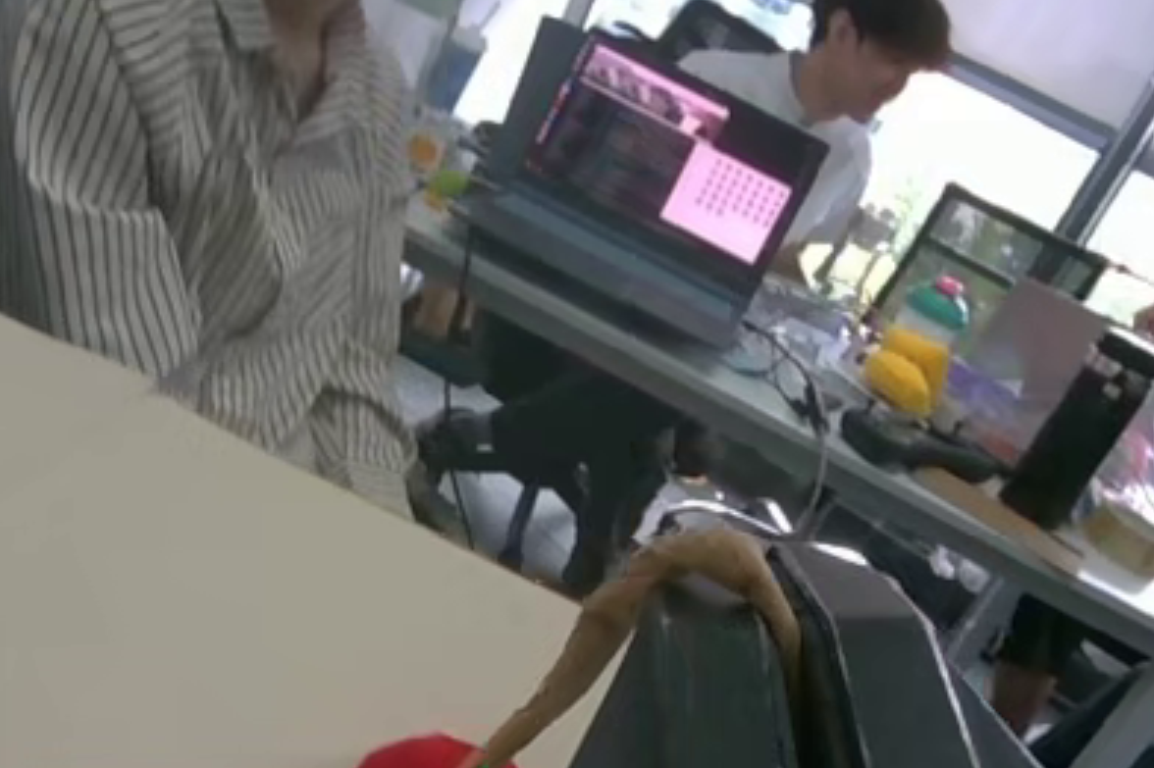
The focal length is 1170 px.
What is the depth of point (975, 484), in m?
1.331
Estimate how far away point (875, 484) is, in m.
1.224
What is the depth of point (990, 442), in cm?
142.9
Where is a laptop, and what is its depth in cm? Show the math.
Pixel: (652, 186)
Edge pixels: (507, 118), (778, 247)
Size in the image = √((778 − 507)² + (247 − 118)²) = 300 px
Real size ≈ 39.0 cm
Depth = focal length × real size ÷ size in the image = 1170 × 39.0 ÷ 300 = 152.1 cm
